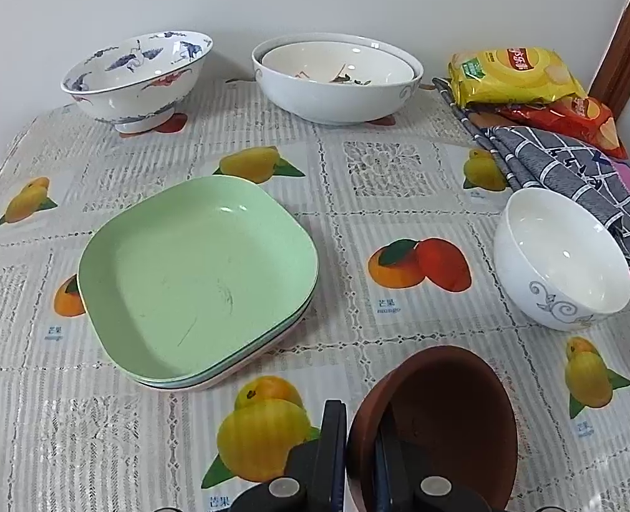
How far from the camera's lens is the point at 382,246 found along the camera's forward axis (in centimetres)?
29.9

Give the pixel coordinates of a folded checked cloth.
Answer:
[581, 175]

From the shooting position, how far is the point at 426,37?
1.625 ft

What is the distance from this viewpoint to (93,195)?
0.323 metres

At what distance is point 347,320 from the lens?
0.832 feet

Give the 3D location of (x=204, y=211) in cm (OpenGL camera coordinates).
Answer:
(-8.2, 3.4, -27.8)

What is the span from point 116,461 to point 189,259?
14.2 cm

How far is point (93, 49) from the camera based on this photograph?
16.53 inches

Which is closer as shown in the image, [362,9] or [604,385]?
[604,385]

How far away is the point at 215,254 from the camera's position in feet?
0.860

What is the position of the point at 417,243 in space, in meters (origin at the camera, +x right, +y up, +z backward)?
(0.082, 0.011, -0.304)

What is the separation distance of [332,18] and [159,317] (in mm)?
454

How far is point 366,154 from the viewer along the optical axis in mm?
368

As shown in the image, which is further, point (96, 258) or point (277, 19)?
point (277, 19)

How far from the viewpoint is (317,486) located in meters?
0.070

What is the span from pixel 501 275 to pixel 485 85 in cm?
30.8

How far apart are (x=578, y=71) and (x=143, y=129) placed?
2.353 ft

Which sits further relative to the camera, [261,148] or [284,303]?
[261,148]

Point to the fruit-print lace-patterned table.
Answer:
(412, 175)
